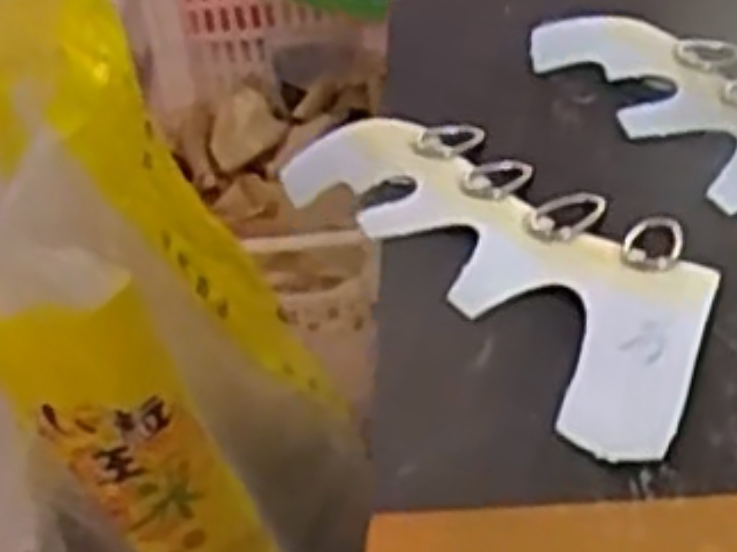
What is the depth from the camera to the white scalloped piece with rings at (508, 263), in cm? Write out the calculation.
Opposite edges: (314, 140), (670, 449)
Actual span across the view ≈ 16.8 cm
Span in the image = √((670 − 314)² + (449 − 140)²) = 471 px
Focal length ≈ 1430 px
Depth = focal length × actual span / span in the image = 1430 × 16.8 / 471 = 51.0 cm
